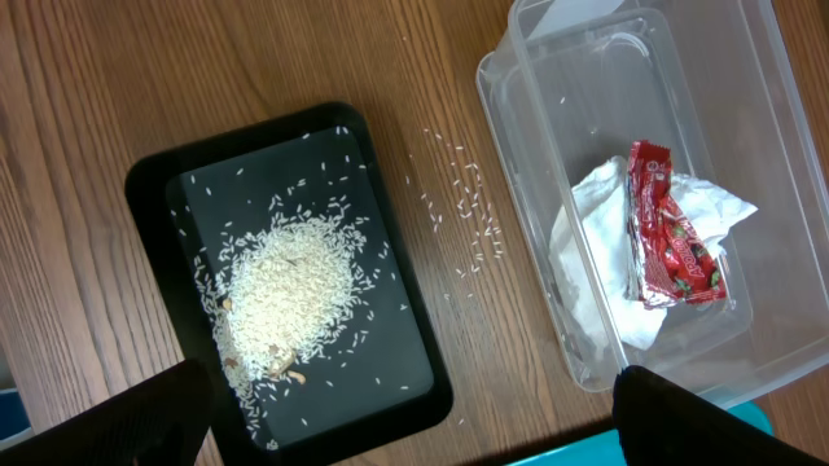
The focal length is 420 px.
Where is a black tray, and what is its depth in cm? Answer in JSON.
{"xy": [360, 413], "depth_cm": 36.9}
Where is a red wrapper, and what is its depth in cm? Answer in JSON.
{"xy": [675, 272], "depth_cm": 33.2}
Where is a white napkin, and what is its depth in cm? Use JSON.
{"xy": [715, 209], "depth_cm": 34.4}
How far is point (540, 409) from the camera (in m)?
0.389
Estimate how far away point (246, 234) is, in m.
0.353
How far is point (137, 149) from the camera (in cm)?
34.6
